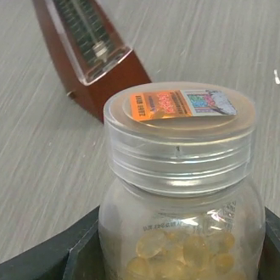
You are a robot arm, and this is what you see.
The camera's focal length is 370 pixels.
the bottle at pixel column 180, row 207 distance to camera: 9.0 centimetres
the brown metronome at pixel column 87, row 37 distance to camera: 44.6 centimetres
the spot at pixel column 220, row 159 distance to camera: 8.3 centimetres
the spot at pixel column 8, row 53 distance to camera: 66.0 centimetres
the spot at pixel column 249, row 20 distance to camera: 55.8 centimetres
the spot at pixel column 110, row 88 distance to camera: 48.1 centimetres
